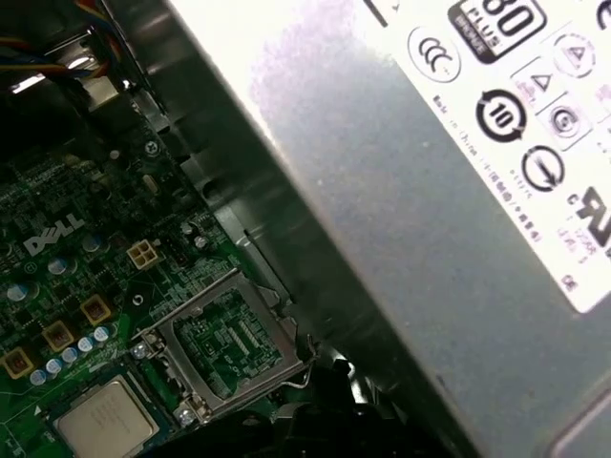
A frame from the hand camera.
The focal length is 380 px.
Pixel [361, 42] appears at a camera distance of 45 mm.
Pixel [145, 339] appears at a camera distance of 167 mm.
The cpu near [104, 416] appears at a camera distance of 159 mm.
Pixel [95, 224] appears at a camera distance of 172 mm.
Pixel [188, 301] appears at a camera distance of 174 mm.
